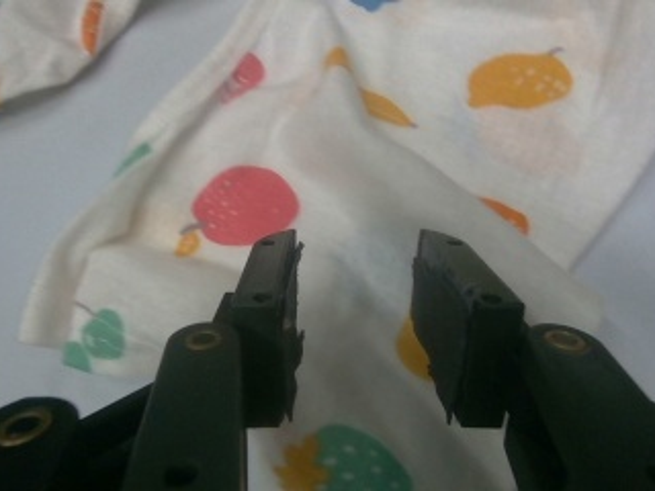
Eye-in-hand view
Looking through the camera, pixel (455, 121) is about 15.3 cm away.
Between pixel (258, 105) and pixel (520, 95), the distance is 9.2 cm.
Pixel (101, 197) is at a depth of 13.6 cm.
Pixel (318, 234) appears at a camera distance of 14.0 cm.
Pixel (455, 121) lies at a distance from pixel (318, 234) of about 6.2 cm.
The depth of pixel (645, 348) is 11.9 cm.
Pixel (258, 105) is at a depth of 16.2 cm.
